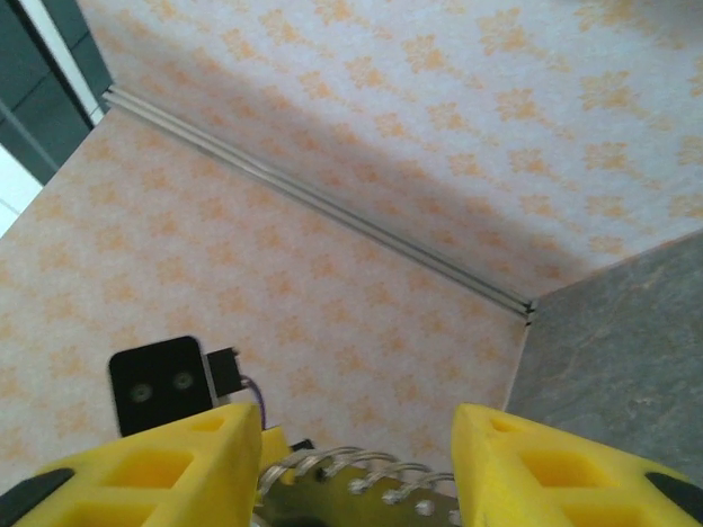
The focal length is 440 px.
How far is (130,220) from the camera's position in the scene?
0.828 m

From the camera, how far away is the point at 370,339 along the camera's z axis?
0.854m

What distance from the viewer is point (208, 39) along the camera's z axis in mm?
643

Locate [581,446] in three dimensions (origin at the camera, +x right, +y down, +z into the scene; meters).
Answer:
(0.037, 0.030, 0.071)

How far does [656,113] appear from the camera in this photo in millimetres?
444

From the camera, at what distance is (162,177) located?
2.837 feet

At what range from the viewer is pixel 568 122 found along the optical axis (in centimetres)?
50.0

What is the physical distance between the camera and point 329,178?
839 mm

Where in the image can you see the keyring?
(368,479)

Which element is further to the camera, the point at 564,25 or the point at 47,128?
the point at 47,128

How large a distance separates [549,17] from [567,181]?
236mm

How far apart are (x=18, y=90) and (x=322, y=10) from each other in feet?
10.236

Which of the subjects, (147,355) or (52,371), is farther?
(52,371)

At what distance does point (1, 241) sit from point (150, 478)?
0.914 metres

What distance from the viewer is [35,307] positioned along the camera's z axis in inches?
29.65

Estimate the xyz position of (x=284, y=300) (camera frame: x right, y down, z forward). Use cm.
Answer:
(-12.8, 7.0, 84.3)

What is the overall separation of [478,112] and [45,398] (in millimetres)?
792

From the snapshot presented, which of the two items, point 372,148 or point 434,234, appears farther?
point 434,234
